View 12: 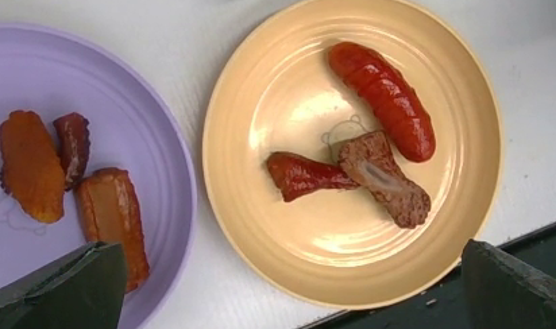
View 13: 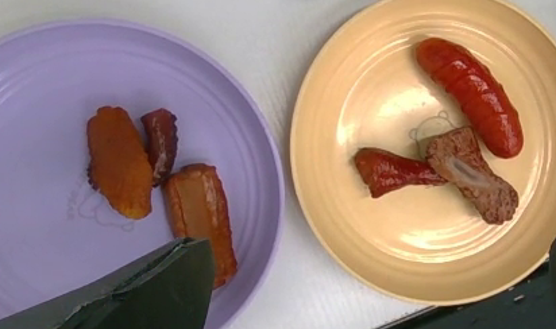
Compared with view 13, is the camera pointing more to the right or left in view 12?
right

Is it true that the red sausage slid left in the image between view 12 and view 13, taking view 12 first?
no

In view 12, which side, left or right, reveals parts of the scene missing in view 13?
right

